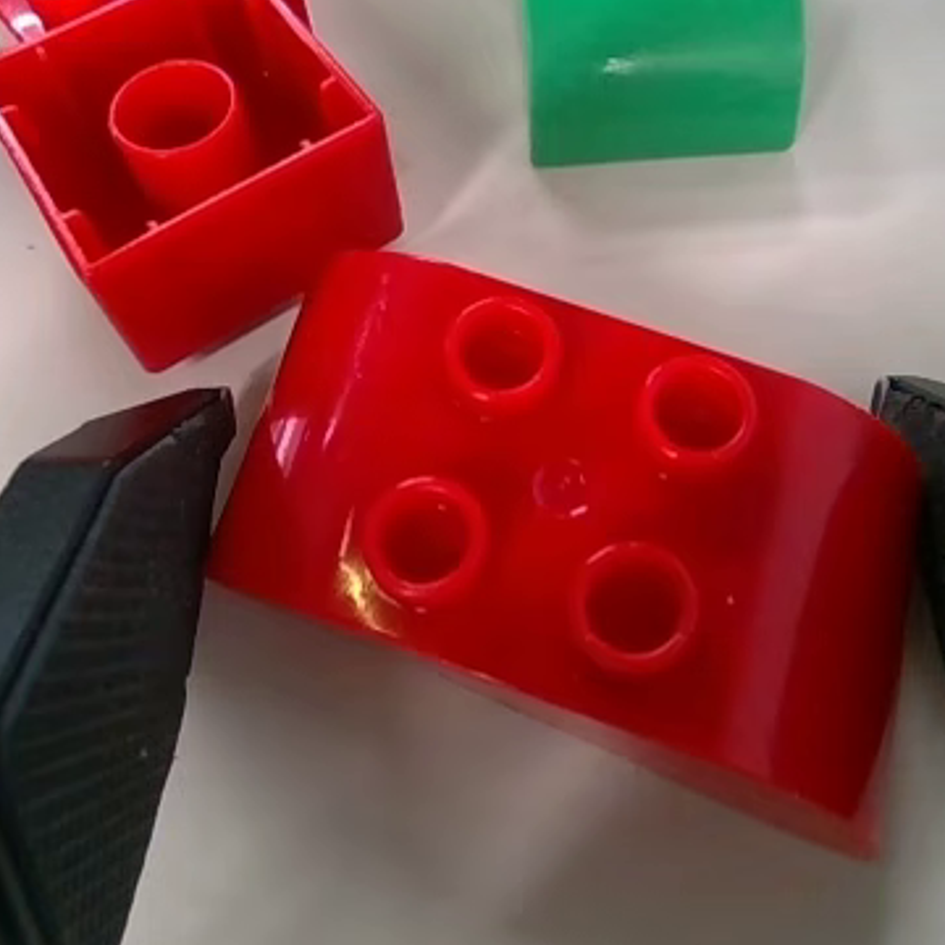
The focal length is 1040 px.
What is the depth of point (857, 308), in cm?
10.6
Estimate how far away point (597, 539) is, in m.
0.076
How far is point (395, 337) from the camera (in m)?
0.084
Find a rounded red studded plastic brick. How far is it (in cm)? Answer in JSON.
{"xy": [576, 534], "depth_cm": 7.6}
